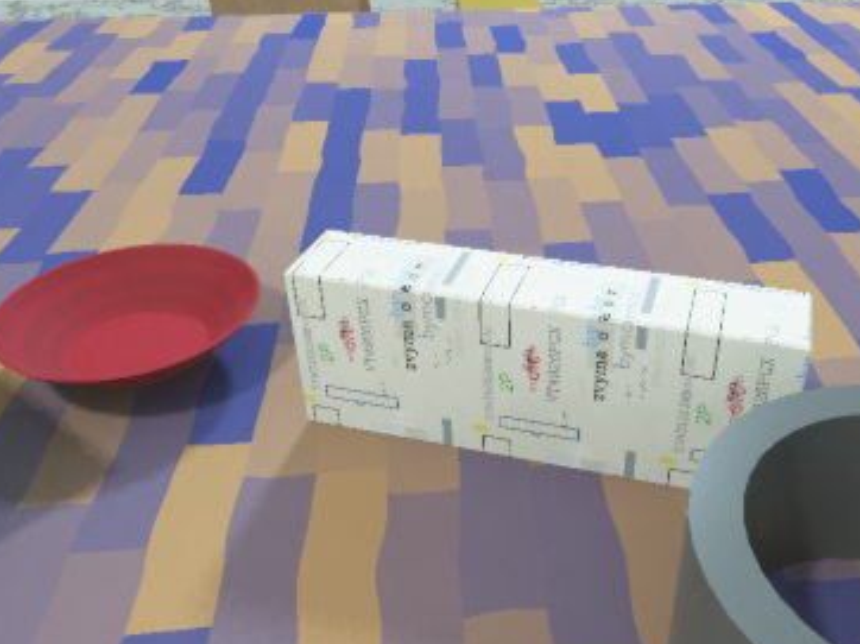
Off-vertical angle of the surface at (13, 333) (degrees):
46
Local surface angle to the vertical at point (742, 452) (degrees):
89
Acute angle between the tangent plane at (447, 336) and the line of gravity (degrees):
0
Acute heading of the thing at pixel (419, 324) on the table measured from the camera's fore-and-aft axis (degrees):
68
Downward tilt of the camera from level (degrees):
33
